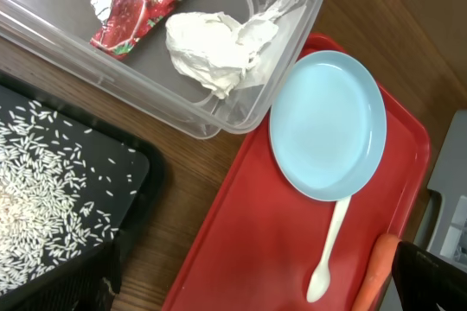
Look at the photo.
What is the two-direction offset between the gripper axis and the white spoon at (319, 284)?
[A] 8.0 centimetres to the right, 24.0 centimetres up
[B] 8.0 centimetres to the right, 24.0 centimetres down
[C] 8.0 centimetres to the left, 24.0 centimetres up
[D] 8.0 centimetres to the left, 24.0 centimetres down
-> B
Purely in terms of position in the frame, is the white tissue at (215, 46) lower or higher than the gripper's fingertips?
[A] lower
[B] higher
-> B
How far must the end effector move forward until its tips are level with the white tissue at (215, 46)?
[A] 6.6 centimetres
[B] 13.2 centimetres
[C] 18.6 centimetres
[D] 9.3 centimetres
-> C
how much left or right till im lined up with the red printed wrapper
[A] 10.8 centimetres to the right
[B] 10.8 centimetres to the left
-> B
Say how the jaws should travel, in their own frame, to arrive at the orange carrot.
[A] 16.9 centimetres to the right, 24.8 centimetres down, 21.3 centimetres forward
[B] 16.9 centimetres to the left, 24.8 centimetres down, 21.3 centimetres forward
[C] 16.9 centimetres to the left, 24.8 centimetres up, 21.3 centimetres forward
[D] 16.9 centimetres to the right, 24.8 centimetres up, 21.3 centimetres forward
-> A
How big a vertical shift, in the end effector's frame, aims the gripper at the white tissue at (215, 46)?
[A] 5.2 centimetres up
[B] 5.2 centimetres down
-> A
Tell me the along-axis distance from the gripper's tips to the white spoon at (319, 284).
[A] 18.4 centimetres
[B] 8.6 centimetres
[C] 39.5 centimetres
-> A
